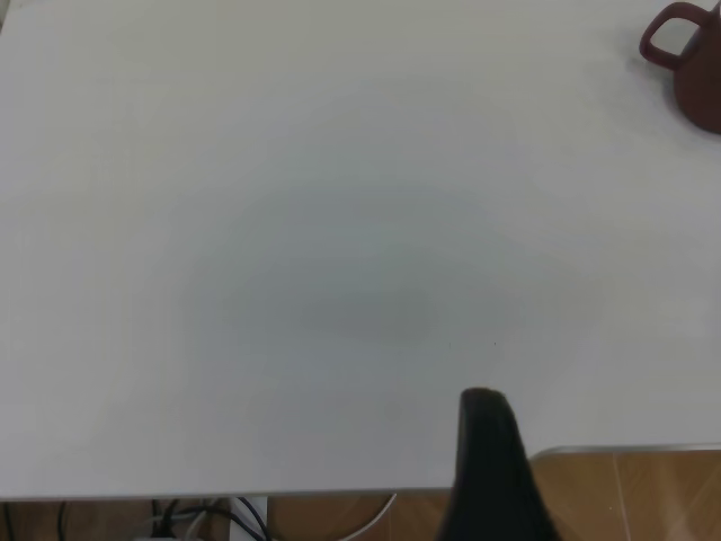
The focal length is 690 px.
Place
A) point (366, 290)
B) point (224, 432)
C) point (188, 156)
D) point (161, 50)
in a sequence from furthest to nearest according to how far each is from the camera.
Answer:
point (161, 50), point (188, 156), point (366, 290), point (224, 432)

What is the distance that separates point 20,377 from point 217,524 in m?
0.966

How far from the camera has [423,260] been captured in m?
0.522

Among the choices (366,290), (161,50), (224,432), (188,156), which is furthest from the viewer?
(161,50)

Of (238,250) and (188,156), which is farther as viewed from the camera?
(188,156)

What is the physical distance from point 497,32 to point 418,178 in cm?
17.1

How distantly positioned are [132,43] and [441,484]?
60.8 cm

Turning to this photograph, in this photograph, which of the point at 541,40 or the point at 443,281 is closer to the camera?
the point at 443,281

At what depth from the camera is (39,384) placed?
18.91 inches

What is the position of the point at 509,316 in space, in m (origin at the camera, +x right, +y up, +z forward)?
(0.103, -0.027, 0.503)

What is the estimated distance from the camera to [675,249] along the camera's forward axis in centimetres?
52.7

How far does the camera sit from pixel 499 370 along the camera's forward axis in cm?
48.6

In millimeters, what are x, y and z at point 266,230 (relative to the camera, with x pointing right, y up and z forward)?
(-79, 37, 532)

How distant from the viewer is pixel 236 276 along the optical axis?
0.515 metres

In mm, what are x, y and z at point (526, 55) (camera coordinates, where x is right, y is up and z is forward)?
(138, 195, 607)

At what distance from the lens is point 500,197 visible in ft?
1.790

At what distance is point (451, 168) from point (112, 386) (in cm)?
30.3

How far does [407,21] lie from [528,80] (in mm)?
123

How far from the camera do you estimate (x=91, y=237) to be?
529 mm

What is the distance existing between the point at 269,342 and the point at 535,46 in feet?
1.153

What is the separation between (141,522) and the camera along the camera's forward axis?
135.1 centimetres

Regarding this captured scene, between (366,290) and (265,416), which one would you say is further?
(366,290)

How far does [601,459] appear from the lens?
1.420m
